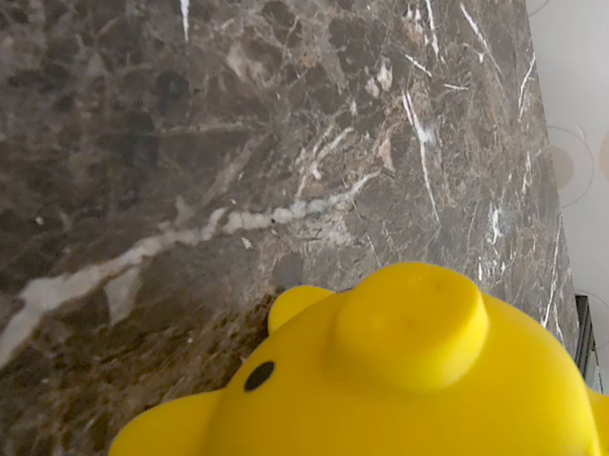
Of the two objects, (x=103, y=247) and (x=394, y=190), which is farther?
(x=394, y=190)

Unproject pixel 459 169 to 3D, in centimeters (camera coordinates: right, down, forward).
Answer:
(10.0, -3.4, 29.4)

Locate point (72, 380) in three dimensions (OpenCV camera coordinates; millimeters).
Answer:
(-50, 32, 118)

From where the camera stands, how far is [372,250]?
212 mm

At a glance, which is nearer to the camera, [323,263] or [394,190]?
[323,263]

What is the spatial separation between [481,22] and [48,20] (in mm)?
304

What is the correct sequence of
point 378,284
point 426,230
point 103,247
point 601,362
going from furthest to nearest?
point 601,362
point 426,230
point 103,247
point 378,284

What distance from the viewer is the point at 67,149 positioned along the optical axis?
12.1 centimetres

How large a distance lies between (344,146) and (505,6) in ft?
0.924

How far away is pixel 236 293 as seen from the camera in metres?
0.154

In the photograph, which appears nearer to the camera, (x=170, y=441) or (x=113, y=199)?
(x=170, y=441)

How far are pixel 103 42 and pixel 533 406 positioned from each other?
0.409 ft

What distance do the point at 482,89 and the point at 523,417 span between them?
29.7 centimetres

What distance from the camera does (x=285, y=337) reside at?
0.106 m

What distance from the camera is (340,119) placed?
0.201 meters

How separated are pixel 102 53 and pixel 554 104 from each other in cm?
53.4

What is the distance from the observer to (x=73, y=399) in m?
0.118

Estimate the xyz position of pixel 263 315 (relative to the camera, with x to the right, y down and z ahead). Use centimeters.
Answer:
(-1.2, 2.7, 16.1)

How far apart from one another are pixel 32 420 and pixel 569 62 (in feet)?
1.849

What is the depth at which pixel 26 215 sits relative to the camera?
114 mm

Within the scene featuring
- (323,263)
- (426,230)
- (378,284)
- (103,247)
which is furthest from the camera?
(426,230)

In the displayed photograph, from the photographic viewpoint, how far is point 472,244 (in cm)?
30.3

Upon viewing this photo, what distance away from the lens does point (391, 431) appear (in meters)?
0.081
